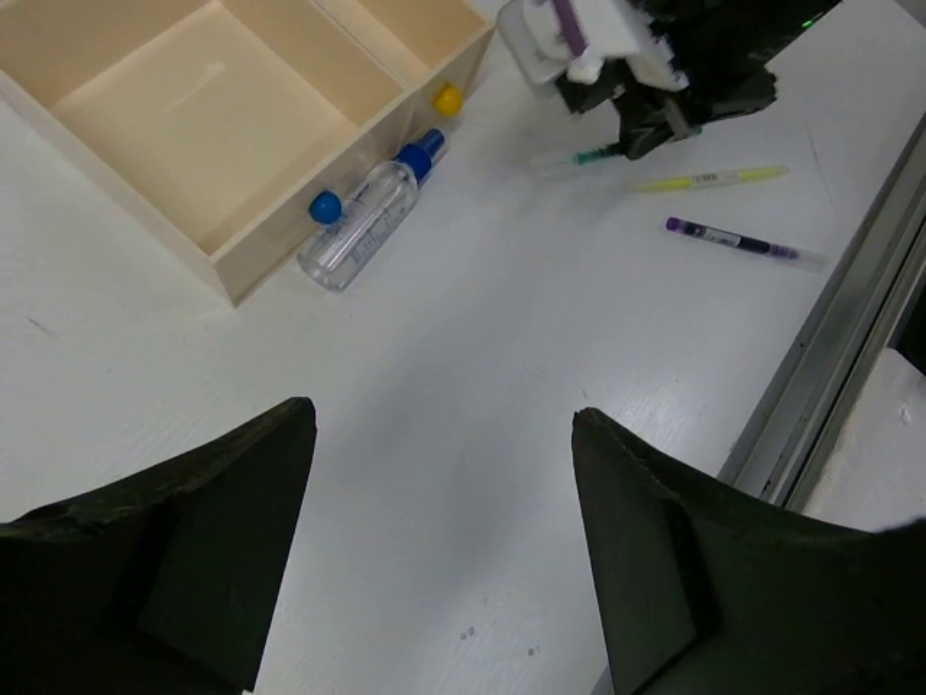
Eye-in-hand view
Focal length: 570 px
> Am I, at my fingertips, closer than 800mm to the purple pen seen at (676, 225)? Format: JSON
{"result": true}
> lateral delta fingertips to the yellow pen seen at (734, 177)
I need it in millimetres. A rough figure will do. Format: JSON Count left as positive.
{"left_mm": -220}
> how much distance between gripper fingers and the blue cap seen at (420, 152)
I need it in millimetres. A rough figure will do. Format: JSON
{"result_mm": 258}
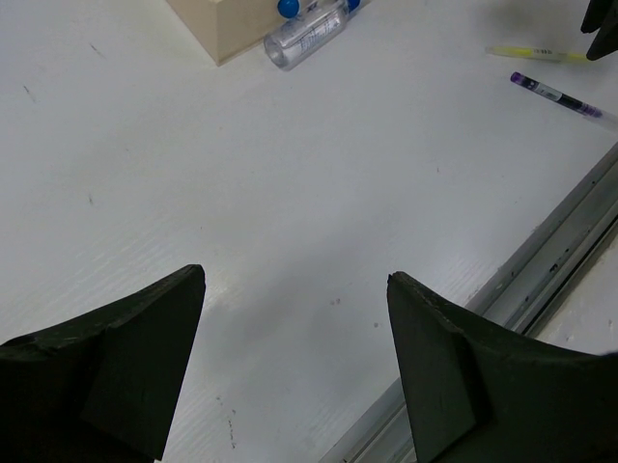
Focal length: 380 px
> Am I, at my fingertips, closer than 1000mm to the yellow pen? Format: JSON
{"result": true}
